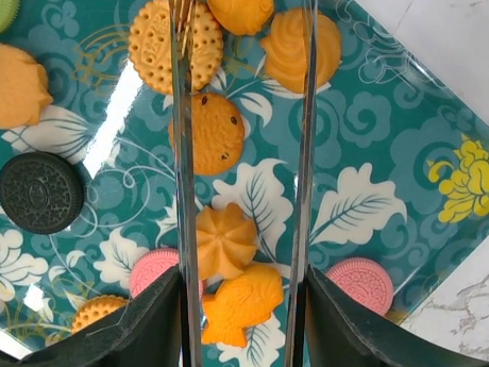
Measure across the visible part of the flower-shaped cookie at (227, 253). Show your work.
Actual size ≈ 4.0 cm
Opposite edges: (224, 207), (229, 279)
Apparent size = √((229 - 224)² + (279 - 207)²) = 72 px
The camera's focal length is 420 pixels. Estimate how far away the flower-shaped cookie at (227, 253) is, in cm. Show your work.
Distance = focal length · actual size / apparent size = 420 · 4.0 / 72 = 23.3 cm
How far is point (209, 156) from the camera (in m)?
0.224
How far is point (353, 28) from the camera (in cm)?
21.2
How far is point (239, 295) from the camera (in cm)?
23.2
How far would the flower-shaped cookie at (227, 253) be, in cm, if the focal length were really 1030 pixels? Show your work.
Distance = focal length · actual size / apparent size = 1030 · 4.0 / 72 = 57.2 cm
